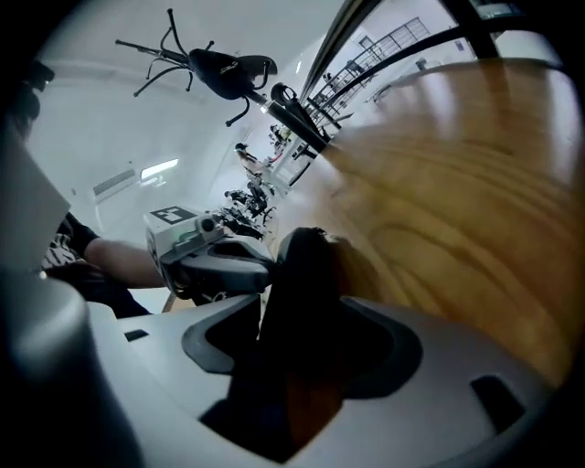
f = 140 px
Camera-wise, the surface at x=189, y=147 or the surface at x=390, y=212, which is closer? the surface at x=390, y=212
Say the depth of the surface at x=176, y=252. Use centimetres. about 12.8 cm
Depth of the surface at x=327, y=118 minus depth of the surface at x=418, y=260 (centimetres)? about 108.1 cm
How far from the surface at x=418, y=260 is the surface at x=390, y=212 (centimetres)? about 5.9 cm
How far from the camera would you say the surface at x=218, y=271 is (centimetres)? about 11.3 cm
Checking: how far is the surface at x=266, y=272 from my camera right now (centimetres)? about 11.3 cm
